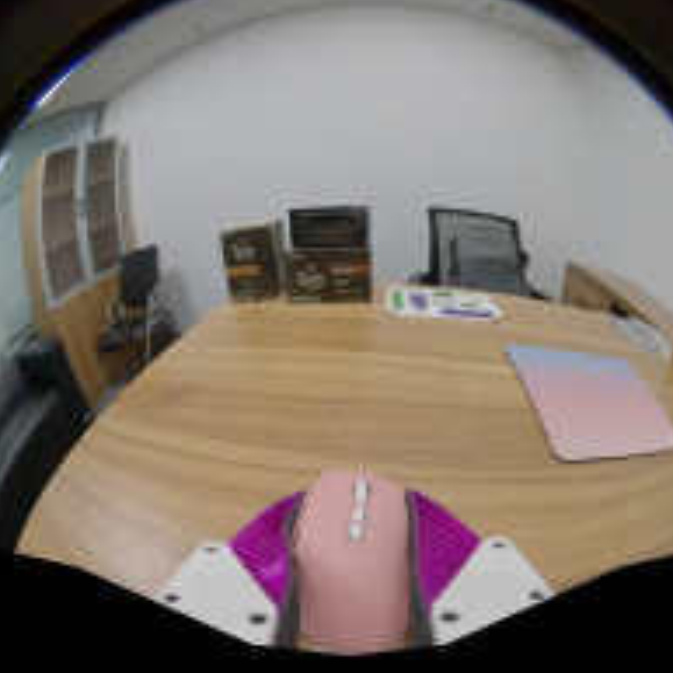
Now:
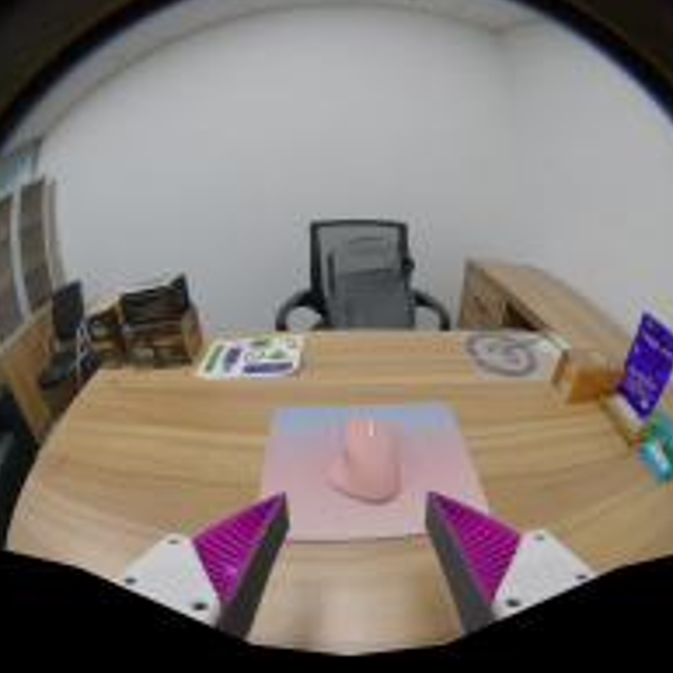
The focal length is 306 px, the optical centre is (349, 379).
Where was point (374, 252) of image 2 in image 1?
[495, 242]
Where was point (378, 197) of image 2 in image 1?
[482, 194]
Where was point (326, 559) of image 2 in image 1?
[618, 474]
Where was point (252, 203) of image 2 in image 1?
[359, 185]
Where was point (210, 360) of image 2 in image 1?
[395, 301]
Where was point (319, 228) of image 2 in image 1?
[437, 214]
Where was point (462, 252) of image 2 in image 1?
[555, 258]
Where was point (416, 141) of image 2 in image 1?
[515, 146]
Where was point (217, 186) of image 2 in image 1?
[322, 164]
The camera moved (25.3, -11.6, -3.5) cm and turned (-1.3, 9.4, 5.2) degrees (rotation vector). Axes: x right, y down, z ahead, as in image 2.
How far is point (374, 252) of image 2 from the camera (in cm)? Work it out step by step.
In image 1: (495, 242)
Lens distortion: too large to triangulate
Estimated depth ≈ 114.6 cm
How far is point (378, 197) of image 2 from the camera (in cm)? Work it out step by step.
In image 1: (482, 194)
Lens distortion: too large to triangulate
Estimated depth ≈ 142.4 cm
